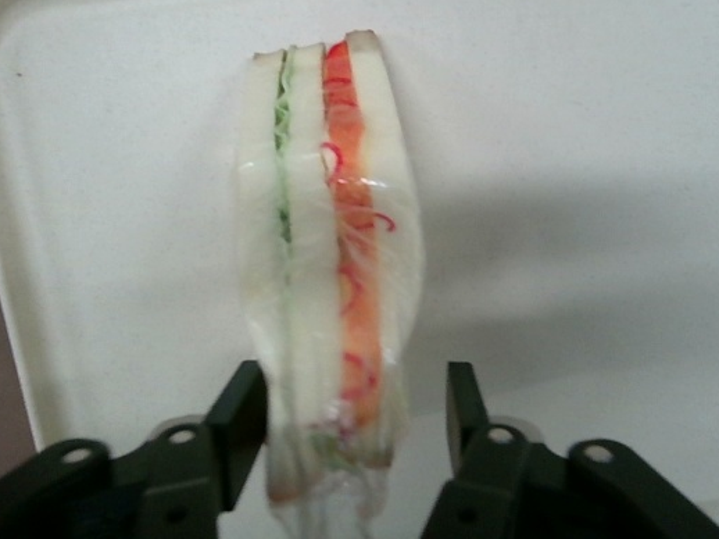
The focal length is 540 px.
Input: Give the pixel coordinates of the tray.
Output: (618, 121)
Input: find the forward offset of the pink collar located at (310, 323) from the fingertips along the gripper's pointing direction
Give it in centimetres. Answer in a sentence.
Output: The camera can't see the pink collar from here.
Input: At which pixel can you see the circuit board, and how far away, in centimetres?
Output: I'd need a view that shows the circuit board, and this one doesn't.
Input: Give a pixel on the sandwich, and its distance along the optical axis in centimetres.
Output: (326, 275), 13.0 centimeters
